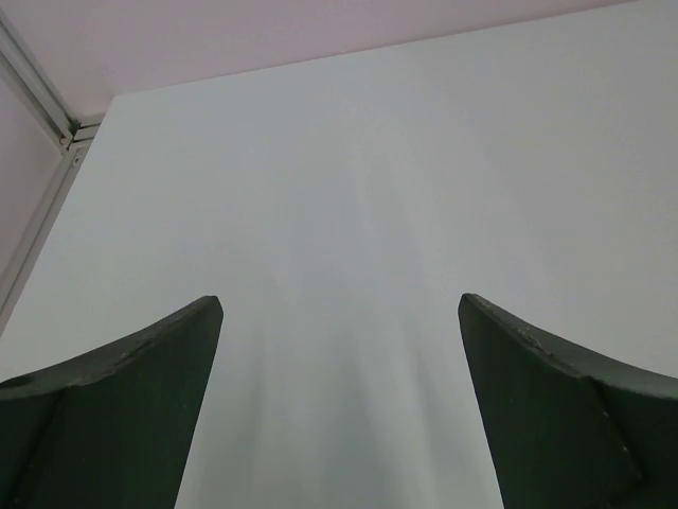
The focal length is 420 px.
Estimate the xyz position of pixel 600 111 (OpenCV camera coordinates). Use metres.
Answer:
(0.231, -0.131, 0.368)

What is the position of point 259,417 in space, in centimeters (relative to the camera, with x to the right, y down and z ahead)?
(-4.8, 9.1, 23.6)

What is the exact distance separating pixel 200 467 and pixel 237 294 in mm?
111

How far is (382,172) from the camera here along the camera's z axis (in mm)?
352

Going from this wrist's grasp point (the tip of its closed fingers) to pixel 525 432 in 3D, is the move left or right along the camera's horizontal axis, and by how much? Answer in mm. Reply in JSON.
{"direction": "right", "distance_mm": 46}

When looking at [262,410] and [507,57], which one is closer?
[262,410]

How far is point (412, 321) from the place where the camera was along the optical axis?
0.855ft

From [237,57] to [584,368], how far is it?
1.665 ft

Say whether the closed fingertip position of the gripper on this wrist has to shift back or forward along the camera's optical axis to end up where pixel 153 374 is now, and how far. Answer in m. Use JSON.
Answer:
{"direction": "back", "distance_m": 0.051}

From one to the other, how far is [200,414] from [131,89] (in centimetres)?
42.8

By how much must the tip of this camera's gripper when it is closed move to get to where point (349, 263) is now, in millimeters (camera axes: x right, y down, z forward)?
(6, -14, 146)

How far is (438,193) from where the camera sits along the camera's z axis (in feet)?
1.078

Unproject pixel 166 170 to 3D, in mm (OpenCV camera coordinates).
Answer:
(-168, -84, 394)

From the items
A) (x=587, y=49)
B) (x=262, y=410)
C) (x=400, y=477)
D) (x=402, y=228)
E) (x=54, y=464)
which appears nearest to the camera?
(x=54, y=464)

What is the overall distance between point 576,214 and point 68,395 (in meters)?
0.322

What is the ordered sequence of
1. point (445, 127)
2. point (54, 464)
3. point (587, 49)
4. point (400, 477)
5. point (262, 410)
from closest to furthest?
point (54, 464) < point (400, 477) < point (262, 410) < point (445, 127) < point (587, 49)

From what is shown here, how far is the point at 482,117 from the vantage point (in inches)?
15.10

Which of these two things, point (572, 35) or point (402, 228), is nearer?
point (402, 228)

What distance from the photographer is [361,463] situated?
0.215 metres

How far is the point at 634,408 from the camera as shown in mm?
62

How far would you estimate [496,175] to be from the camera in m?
0.333

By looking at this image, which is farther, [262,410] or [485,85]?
[485,85]

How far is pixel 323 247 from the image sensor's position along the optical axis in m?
0.308

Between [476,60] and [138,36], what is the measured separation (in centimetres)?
37.4

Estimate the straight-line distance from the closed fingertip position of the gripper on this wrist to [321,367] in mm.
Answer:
112

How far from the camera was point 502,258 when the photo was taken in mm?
283

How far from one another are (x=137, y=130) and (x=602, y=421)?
19.30 inches
